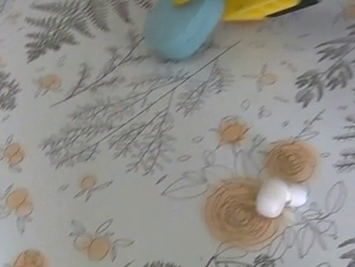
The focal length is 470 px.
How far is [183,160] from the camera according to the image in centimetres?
27.6

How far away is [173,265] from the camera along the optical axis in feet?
0.778

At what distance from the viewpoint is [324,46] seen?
32.5cm

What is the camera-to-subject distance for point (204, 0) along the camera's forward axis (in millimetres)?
297

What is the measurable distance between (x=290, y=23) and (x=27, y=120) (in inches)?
7.71

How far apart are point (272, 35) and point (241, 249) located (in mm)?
162

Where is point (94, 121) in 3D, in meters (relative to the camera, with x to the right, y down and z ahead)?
(-0.054, -0.008, 0.300)

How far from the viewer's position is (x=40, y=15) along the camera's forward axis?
1.231ft

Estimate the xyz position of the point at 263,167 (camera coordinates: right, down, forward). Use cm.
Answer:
(4.8, 1.9, 27.0)

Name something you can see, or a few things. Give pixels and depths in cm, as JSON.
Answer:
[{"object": "white earbud", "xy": [275, 196], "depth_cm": 24.3}, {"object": "pale blue charging case", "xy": [181, 27], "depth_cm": 30.3}, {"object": "floral tablecloth", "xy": [106, 127], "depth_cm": 29.6}]

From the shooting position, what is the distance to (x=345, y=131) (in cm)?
28.0

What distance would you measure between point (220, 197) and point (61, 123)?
114 millimetres

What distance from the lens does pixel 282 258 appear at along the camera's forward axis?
23.6 centimetres

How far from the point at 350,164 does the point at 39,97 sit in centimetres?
20.1

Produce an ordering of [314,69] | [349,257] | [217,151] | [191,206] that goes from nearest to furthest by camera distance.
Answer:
[349,257] < [191,206] < [217,151] < [314,69]

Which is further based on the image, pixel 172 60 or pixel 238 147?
pixel 172 60

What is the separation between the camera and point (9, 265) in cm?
24.3
